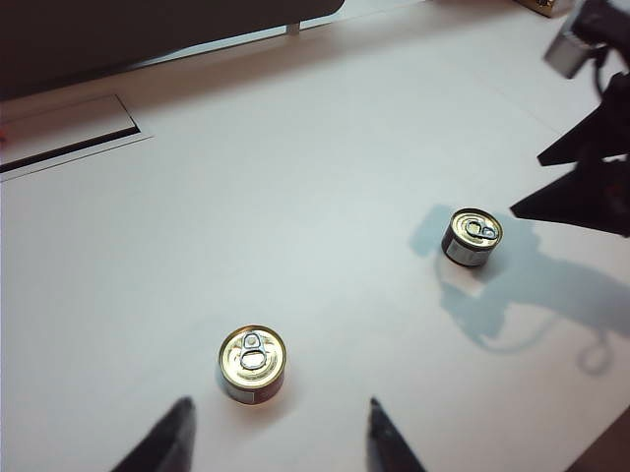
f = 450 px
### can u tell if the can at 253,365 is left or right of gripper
left

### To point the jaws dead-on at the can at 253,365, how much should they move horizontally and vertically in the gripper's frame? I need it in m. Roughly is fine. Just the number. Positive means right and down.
(-0.05, 0.18)

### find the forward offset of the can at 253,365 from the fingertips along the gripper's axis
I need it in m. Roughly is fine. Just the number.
0.20

